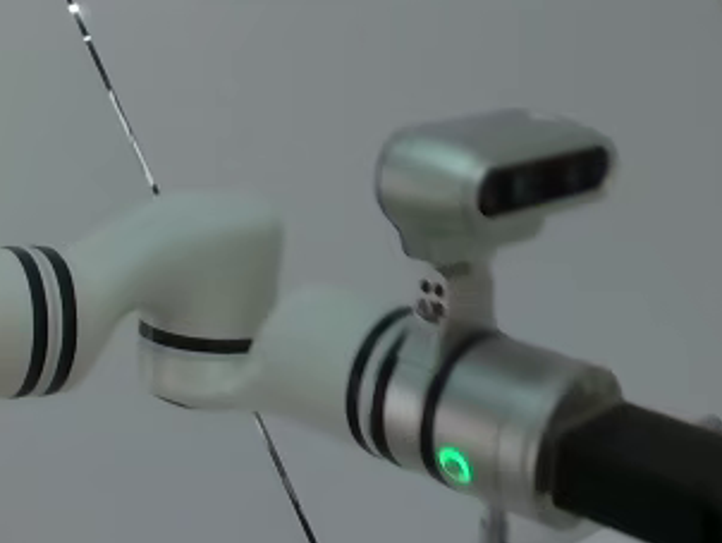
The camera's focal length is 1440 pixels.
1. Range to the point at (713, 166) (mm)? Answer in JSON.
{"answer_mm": 953}
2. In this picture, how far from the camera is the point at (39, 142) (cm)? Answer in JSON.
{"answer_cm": 87.9}
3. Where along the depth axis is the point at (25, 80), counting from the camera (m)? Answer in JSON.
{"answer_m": 0.877}
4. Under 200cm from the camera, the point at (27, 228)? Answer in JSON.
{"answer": true}
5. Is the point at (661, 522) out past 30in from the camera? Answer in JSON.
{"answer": false}
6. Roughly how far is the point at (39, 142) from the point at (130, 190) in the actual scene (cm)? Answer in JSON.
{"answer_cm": 6.2}
